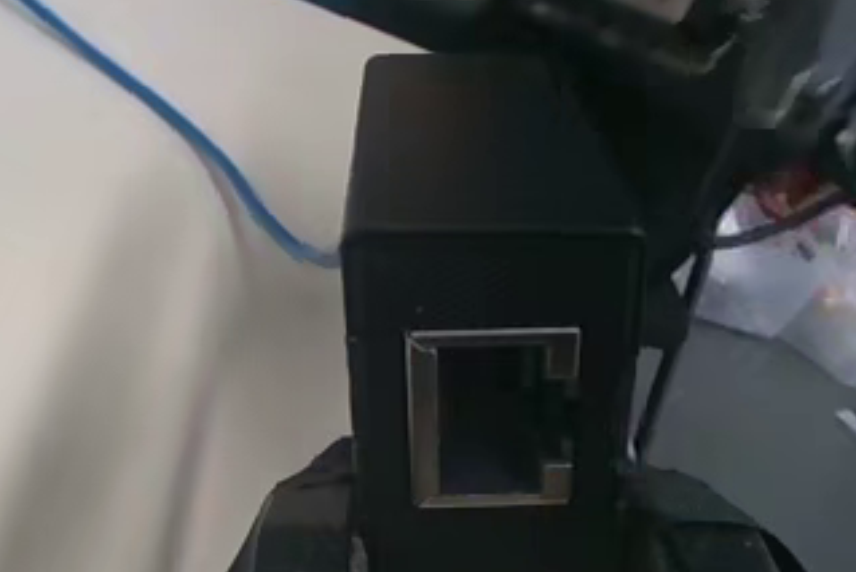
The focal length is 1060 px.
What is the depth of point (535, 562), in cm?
8.3
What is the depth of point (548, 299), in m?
0.077
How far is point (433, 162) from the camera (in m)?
0.088
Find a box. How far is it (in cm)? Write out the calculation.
Pixel: (484, 256)
Endpoints: (355, 443), (626, 443)
Apparent size = 626 − 355 = 271 px
Actual size ≈ 2.0 cm
Distance from the camera = focal length × actual size / apparent size = 1060 × 2.0 / 271 = 7.8 cm
